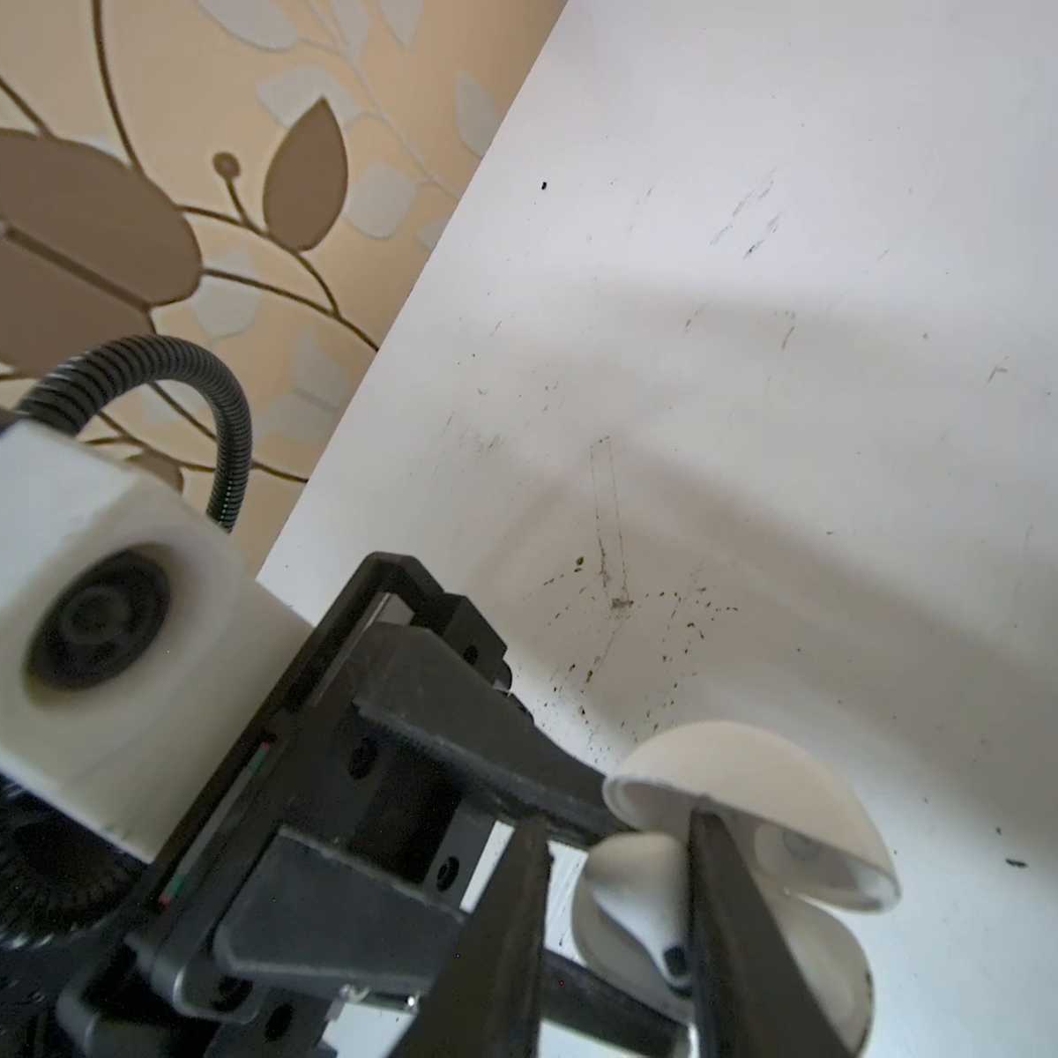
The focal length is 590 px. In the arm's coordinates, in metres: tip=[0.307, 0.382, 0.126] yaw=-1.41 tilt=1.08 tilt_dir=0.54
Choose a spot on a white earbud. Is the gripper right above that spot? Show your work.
White earbud: pixel (627, 906)
Going straight down, the gripper lands at: (828, 850)
Offset right in the image: about 0.002 m
Offset up in the image: about -0.007 m
Image right, in the arm's axes = (cos(yaw), sin(yaw)) = (cos(-1.41), sin(-1.41)) = (0.160, -0.987)
Image up, in the arm's axes = (-sin(yaw), cos(yaw)) = (0.987, 0.160)
Move = offset right * image right + offset up * image up = 0.002 * (0.160, -0.987) + (-0.007) * (0.987, 0.160) = (-0.007, -0.003) m
New position = tip + move = (0.307, 0.382) + (-0.007, -0.003) = (0.300, 0.379) m
Distance to move = sqrt((-0.007)^2 + (-0.003)^2) = 0.008 m
Lined up (within 0.02 m)? 0.008 < 0.02, so yes
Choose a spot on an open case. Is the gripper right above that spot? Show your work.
Open case: pixel (837, 971)
Going straight down, the gripper lands at: (828, 850)
Offset right in the image: about 0.027 m
Offset up in the image: about -0.016 m
Image right, in the arm's axes = (cos(yaw), sin(yaw)) = (cos(-1.41), sin(-1.41)) = (0.160, -0.987)
Image up, in the arm's axes = (-sin(yaw), cos(yaw)) = (0.987, 0.160)
Move = offset right * image right + offset up * image up = 0.027 * (0.160, -0.987) + (-0.016) * (0.987, 0.160) = (-0.011, -0.029) m
New position = tip + move = (0.307, 0.382) + (-0.011, -0.029) = (0.296, 0.353) m
Distance to move = sqrt((-0.011)^2 + (-0.029)^2) = 0.031 m
Lined up (within 0.02 m)? 0.031 >= 0.02, so no
